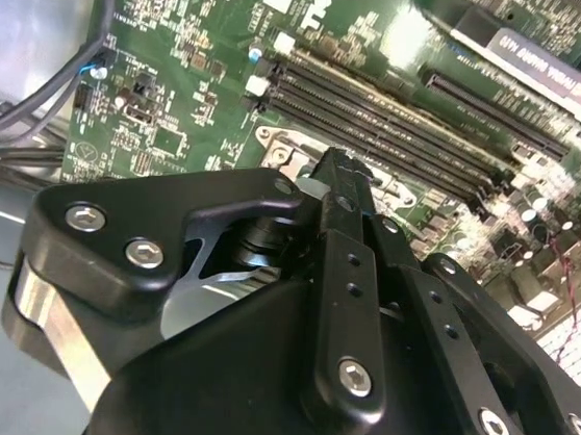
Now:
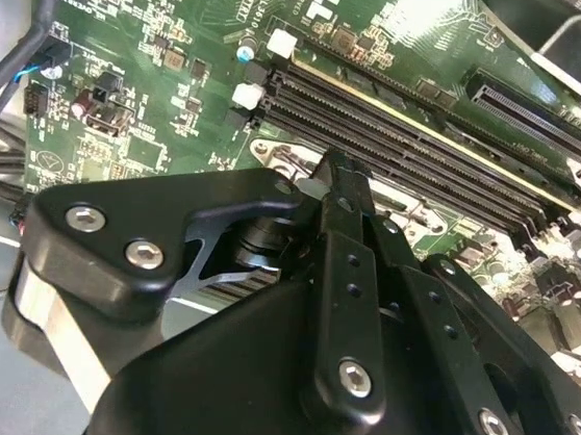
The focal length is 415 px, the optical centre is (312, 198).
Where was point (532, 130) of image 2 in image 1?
[475, 111]
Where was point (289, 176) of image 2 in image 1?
[287, 155]
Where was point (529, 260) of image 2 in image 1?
[482, 221]
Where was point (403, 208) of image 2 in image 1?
[380, 183]
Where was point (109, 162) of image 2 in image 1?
[137, 151]
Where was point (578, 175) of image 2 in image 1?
[514, 149]
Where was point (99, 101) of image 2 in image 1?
[138, 94]
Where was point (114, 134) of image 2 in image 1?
[145, 124]
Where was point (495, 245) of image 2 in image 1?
[456, 215]
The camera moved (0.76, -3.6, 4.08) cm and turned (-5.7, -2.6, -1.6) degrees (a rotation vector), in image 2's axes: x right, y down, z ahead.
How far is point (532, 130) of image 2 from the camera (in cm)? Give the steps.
Match in image 1: (475, 111)
Lens distortion: small
Corrected for the turn = (475, 111) rotated by (5.7, 2.6, 1.6) degrees = (505, 70)
Shift in y = 70 - 130 = -60 px
Pixels from centre = 70 - 198 = -128 px
Depth = (focal length * move down - pixels from centre * move ahead) / shift = (415 * (-3.6) - (-128) * 4.08) / (-60) = (-1494 - (-522.24)) / (-60) = -971.76 / (-60) = 16.2 cm
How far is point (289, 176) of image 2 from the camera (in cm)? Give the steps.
Match in image 1: (287, 155)
Lens distortion: small
Corrected for the turn = (287, 155) rotated by (5.7, 2.6, 1.6) degrees = (307, 112)
Shift in y = 112 - 176 = -64 px
Pixels from centre = 112 - 198 = -86 px
Depth = (focal length * move down - pixels from centre * move ahead) / shift = (415 * (-3.6) - (-86) * 4.08) / (-64) = (-1494 - (-350.88)) / (-64) = -1143.12 / (-64) = 17.9 cm
